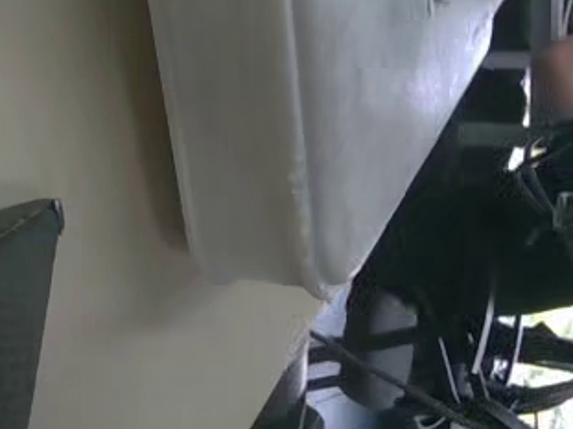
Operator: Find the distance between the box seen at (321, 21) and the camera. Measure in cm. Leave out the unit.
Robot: 10.1
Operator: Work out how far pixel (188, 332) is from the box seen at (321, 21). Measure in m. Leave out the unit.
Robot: 0.070
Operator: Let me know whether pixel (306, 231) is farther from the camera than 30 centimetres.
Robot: No
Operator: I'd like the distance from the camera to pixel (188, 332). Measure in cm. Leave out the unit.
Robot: 14.4
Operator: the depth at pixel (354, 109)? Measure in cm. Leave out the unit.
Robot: 11.8
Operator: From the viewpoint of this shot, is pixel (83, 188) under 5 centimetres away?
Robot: No
